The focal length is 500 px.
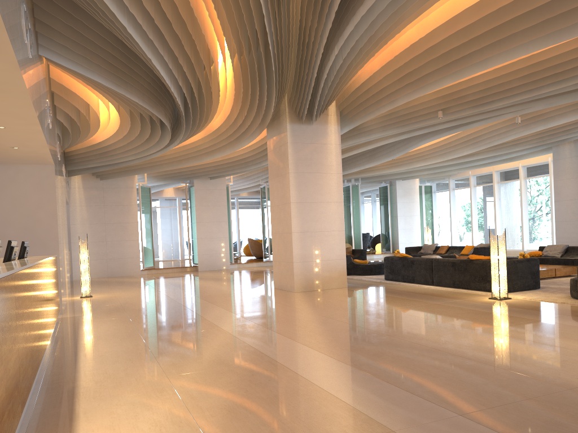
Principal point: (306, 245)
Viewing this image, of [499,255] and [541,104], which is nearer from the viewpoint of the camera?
[499,255]

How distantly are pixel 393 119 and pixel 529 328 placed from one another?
6882 mm

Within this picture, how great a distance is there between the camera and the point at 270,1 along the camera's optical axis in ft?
18.1

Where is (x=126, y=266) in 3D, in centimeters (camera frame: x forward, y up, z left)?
(1841, -77, 663)

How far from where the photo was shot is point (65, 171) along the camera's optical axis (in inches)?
546

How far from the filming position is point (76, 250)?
17.7m

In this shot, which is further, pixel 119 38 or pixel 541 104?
pixel 541 104

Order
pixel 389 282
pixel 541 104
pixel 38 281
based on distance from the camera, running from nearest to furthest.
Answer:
pixel 38 281, pixel 541 104, pixel 389 282

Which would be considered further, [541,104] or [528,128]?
[528,128]

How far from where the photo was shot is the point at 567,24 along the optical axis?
6095mm

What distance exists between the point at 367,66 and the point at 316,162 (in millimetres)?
2633

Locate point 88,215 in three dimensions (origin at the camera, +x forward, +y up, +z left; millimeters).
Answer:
(17902, 1064, 7776)

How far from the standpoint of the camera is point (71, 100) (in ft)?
30.6

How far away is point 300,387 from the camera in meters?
3.89

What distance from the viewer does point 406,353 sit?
480 centimetres

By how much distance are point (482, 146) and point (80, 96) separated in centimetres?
1092

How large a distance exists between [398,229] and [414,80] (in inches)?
590

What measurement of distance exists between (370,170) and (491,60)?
12.7 meters

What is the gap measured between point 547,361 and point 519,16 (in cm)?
448

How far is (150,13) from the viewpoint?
17.8ft

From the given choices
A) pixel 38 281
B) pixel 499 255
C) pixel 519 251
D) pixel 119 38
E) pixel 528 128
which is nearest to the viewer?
pixel 38 281

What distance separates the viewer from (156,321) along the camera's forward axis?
749cm

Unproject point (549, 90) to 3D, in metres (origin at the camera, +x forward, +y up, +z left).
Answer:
(8.72, 2.70, -4.24)
